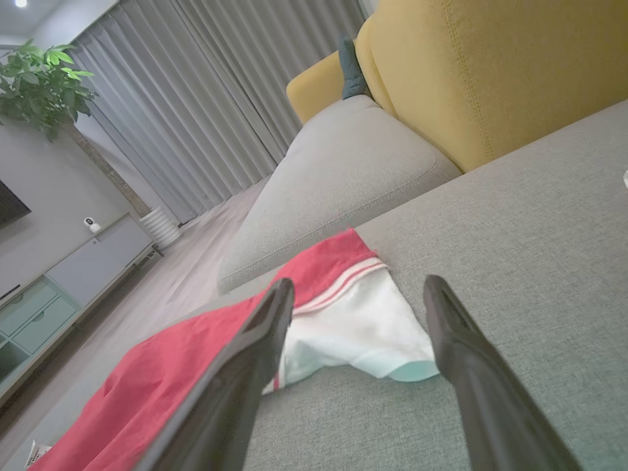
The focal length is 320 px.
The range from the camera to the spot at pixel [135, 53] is 346 centimeters.
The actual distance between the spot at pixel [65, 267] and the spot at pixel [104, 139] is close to 187 centimeters.
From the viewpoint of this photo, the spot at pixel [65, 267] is 237 centimeters away.
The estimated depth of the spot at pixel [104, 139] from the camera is 370 centimeters.
